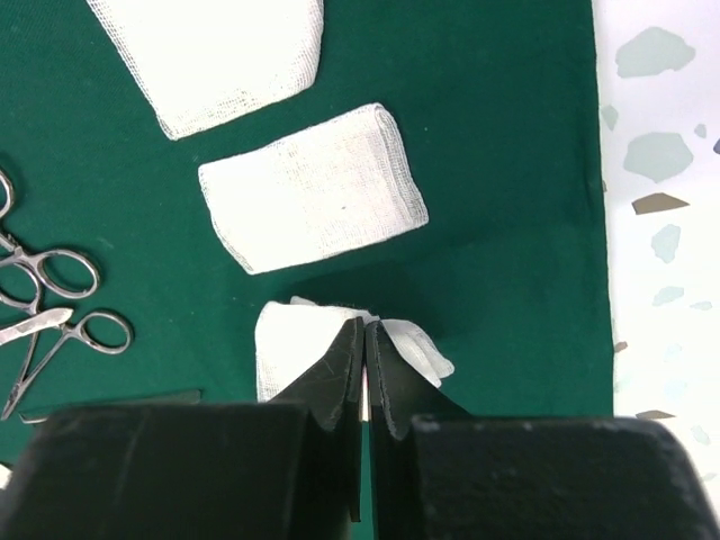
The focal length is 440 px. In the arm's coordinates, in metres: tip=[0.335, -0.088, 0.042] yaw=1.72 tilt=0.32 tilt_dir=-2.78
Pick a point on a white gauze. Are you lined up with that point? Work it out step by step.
White gauze: pixel (326, 191)
Spot straight below the gripper: (371, 275)
Gap right in the picture ≈ -0.016 m
Gap up in the picture ≈ 0.036 m
Picture right, in the arm's axes = (cos(yaw), sin(yaw)) = (cos(1.72), sin(1.72)) = (-0.149, 0.989)
Picture up, in the arm's axes = (-sin(yaw), cos(yaw)) = (-0.989, -0.149)
Move = gap right * picture right + gap up * picture up = -0.016 * (-0.149, 0.989) + 0.036 * (-0.989, -0.149) = (-0.033, -0.021) m
New position = tip + move = (0.335, -0.088) + (-0.033, -0.021) = (0.302, -0.109) m
Distance to move = sqrt((-0.033)^2 + (-0.021)^2) = 0.039 m
Lined up (within 0.02 m)? 0.039 >= 0.02, so no
